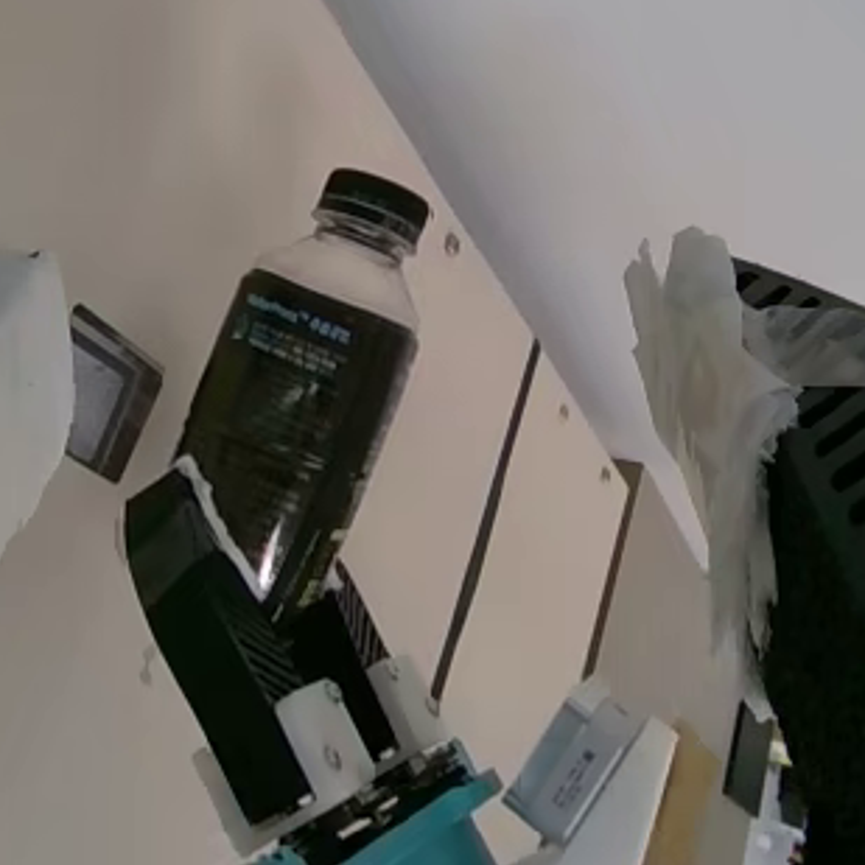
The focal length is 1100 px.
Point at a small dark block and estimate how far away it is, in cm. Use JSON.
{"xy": [107, 396], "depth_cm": 44.0}
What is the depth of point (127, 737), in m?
0.472
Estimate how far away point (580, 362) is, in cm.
87.4
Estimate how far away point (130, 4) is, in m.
0.430
